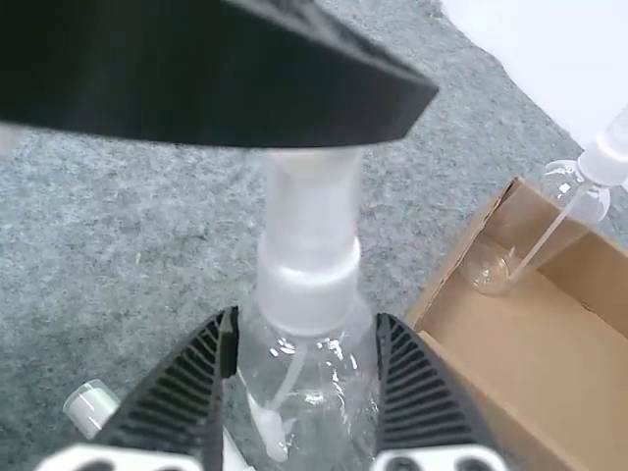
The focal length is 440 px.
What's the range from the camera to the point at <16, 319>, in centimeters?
about 20.0 cm
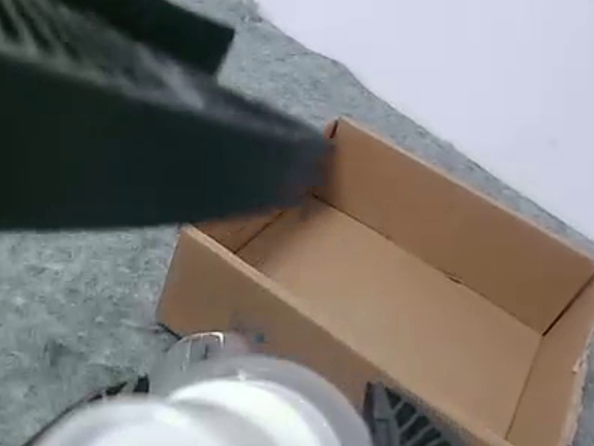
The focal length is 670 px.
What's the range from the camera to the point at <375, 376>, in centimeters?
about 22.8 cm
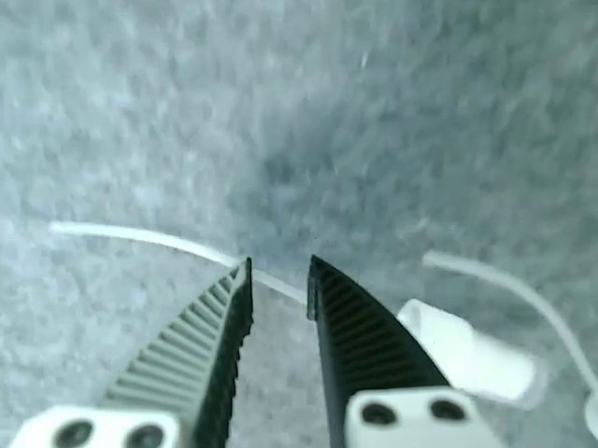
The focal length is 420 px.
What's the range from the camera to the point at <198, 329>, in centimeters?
about 10.1 cm
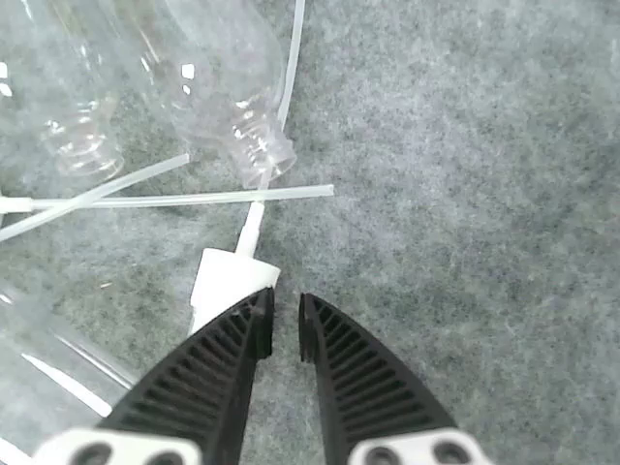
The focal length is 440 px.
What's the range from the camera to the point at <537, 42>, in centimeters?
about 15.2 cm
